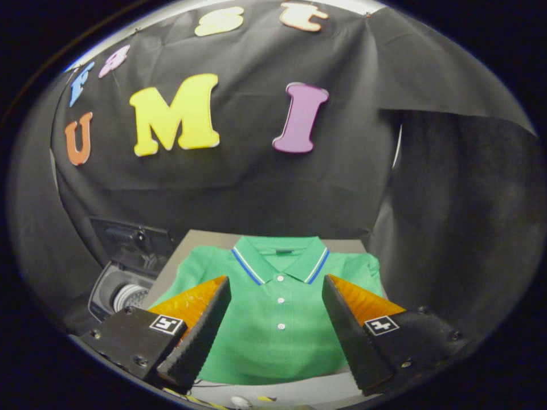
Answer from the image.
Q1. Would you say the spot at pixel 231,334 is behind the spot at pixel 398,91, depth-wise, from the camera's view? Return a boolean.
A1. false

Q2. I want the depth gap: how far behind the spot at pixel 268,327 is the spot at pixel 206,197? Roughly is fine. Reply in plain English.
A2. From the camera, the spot at pixel 206,197 is more distant than the spot at pixel 268,327 by 50 cm.

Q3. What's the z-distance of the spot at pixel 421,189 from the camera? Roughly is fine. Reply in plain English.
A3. The distance between the lens and the spot at pixel 421,189 is 42 cm.

